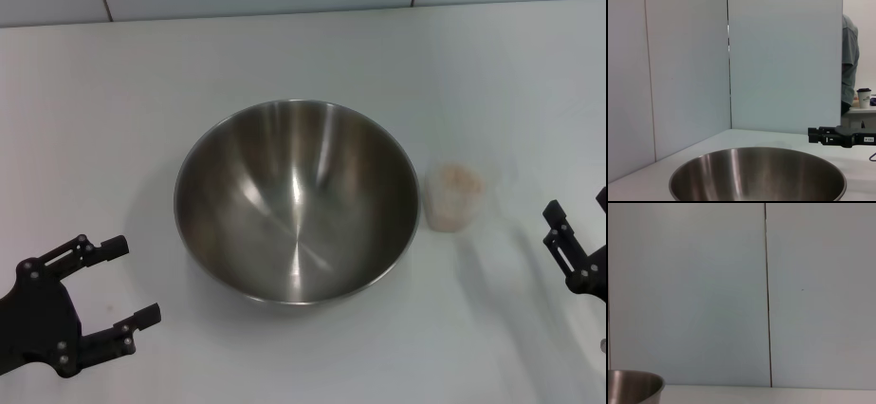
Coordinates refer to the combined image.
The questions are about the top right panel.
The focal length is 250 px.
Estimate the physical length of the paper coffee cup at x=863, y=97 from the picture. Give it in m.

around 0.12 meters

